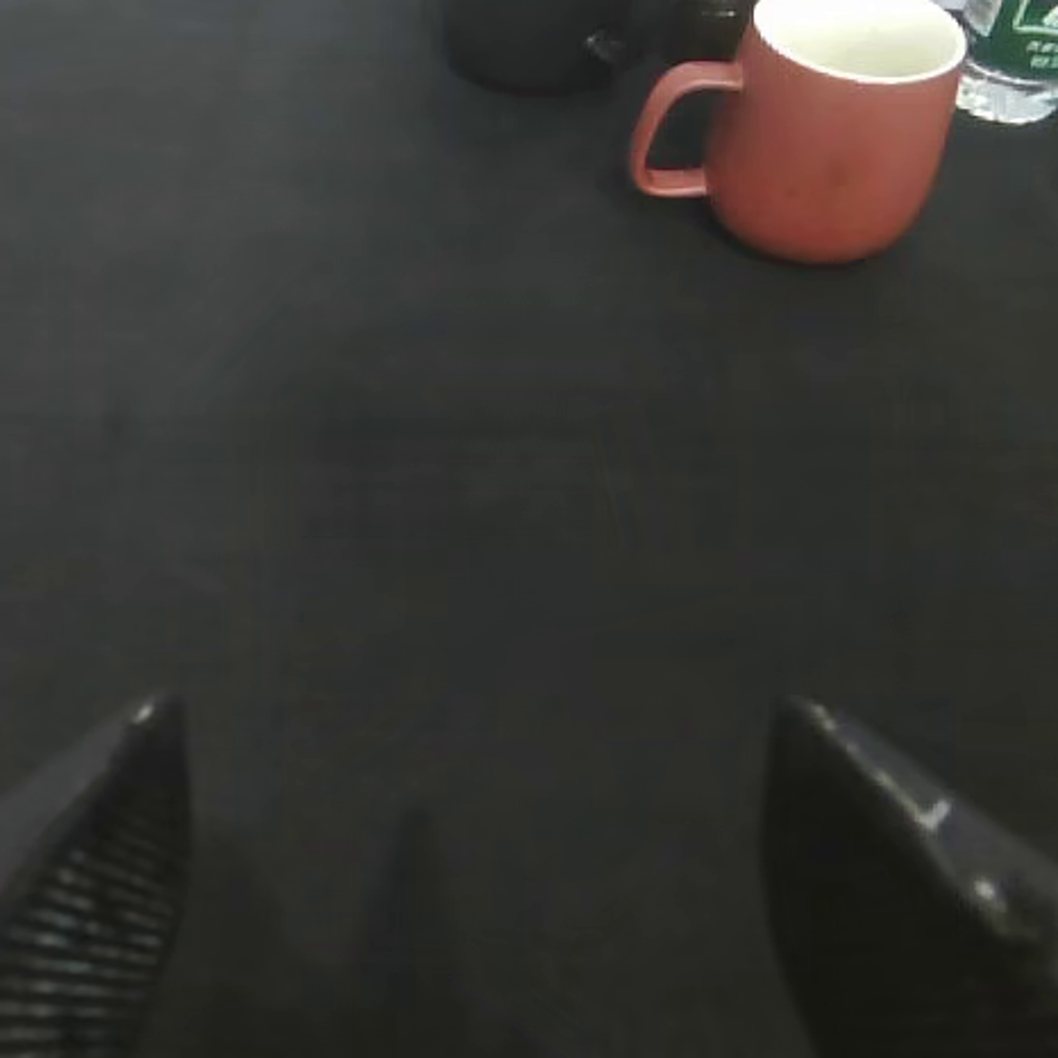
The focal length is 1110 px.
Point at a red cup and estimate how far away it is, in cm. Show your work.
Position in the image: (834, 116)
Edge pixels: (714, 61), (936, 170)
Size in the image = √((936 - 714)² + (170 - 61)²) = 247 px
Real size ≈ 9.6 cm
Depth = focal length · real size / size in the image = 1110 · 9.6 / 247 = 43.1 cm
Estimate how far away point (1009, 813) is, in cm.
30.4
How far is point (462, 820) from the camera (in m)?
0.298
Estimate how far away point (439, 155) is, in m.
0.504
